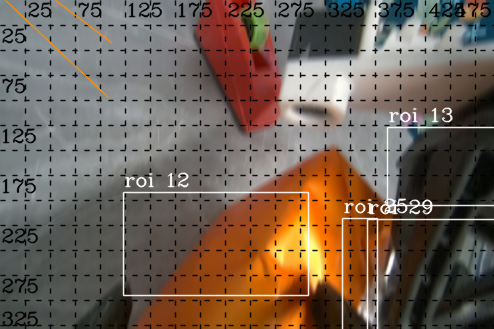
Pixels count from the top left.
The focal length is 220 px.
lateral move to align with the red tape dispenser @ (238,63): 14 millimetres to the right
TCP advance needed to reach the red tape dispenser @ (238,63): 213 millimetres
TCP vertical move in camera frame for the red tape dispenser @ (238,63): Up
